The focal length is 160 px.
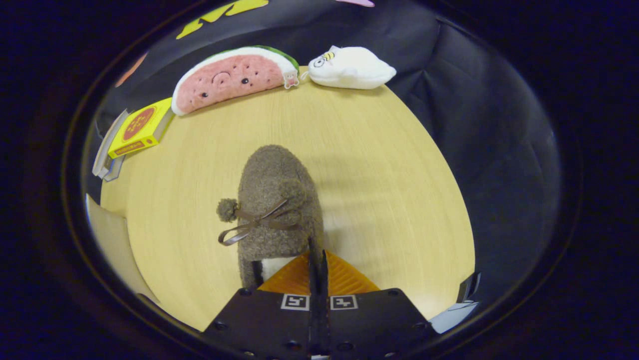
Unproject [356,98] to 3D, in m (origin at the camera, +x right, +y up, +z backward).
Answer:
(0.074, 0.224, -0.320)

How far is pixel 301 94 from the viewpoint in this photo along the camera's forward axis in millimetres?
309

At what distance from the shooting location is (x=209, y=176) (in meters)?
0.198

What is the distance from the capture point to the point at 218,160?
0.213m

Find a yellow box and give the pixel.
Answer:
(139, 127)

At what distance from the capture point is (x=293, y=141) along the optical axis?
24.1 cm

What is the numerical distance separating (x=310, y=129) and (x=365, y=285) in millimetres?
255

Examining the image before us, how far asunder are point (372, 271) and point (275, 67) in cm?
42.7

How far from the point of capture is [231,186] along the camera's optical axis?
0.196 metres

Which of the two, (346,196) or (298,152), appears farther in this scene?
(298,152)

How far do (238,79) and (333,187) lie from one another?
12.10 inches

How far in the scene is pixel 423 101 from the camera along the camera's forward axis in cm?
57.1

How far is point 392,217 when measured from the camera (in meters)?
0.196

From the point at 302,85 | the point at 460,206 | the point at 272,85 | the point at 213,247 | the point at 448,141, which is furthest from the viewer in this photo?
the point at 448,141

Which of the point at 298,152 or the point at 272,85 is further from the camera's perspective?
the point at 272,85

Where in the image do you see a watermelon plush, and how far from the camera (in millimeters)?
(231, 77), 209 millimeters

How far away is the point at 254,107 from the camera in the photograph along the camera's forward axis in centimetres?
27.8

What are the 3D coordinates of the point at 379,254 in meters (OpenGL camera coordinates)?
(0.067, -0.101, -0.170)

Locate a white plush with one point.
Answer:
(352, 67)

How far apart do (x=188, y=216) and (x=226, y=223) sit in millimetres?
74
